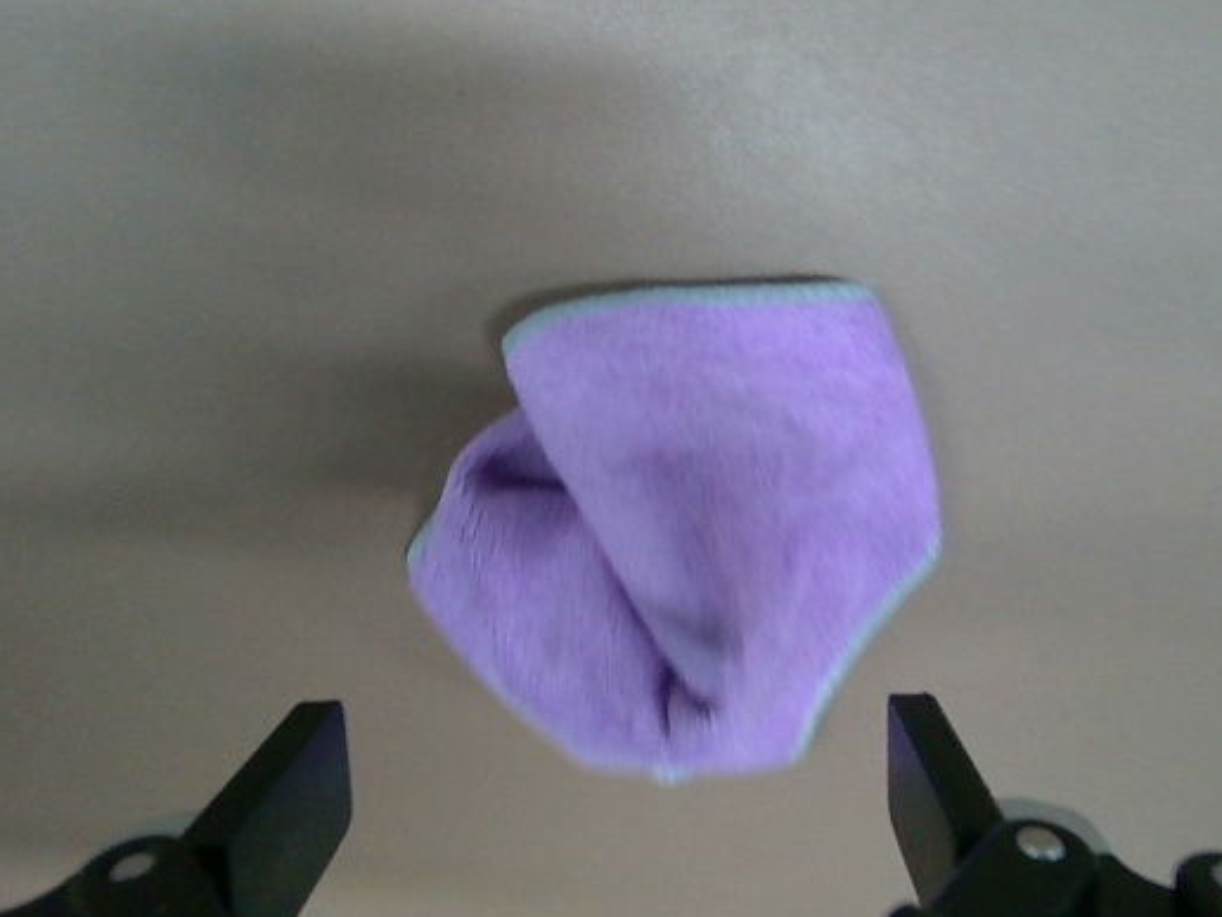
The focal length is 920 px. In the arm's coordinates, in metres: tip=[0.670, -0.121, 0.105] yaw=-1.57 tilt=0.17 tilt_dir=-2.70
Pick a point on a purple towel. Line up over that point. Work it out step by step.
Purple towel: pixel (664, 555)
Where the gripper would land: (616, 556)
Error right in the picture ≈ 0.011 m
Error up in the picture ≈ 0.001 m
Picture right, in the arm's axes = (cos(yaw), sin(yaw)) = (cos(-1.57), sin(-1.57)) = (0.001, -1.000)
Picture up, in the arm's axes = (-sin(yaw), cos(yaw)) = (1.000, 0.001)
Move = error right * picture right + error up * picture up = 0.011 * (0.001, -1.000) + 0.001 * (1.000, 0.001) = (0.001, -0.011) m
Goal = tip + move = (0.670, -0.121) + (0.001, -0.011) = (0.671, -0.132) m
Length of the move = sqrt(0.001^2 + (-0.011)^2) = 0.011 m
Lined up to begin with (within 0.02 m)? 0.011 < 0.02, so yes
